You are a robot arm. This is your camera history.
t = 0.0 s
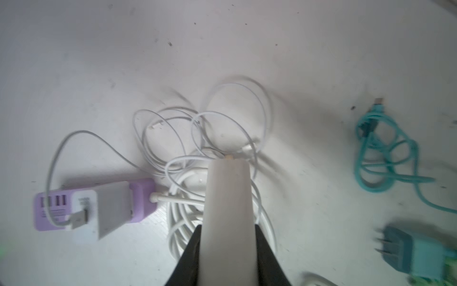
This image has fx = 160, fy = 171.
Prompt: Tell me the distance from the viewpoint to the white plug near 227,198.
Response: about 3.1 inches

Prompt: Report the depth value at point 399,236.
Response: about 7.6 inches

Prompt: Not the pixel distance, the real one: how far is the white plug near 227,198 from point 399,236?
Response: about 9.9 inches

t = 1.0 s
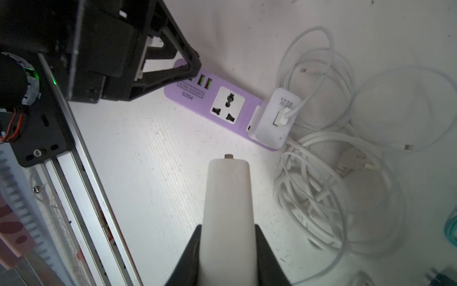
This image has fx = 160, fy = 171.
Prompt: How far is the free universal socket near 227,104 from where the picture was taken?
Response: about 7.7 inches

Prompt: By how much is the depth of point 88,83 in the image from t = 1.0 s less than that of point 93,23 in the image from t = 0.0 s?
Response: 7.2 inches

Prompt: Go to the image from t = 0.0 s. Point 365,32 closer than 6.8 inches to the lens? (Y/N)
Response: N

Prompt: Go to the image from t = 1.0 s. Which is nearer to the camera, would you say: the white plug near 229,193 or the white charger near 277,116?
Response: the white plug

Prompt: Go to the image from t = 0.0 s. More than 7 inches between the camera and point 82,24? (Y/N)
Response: Y

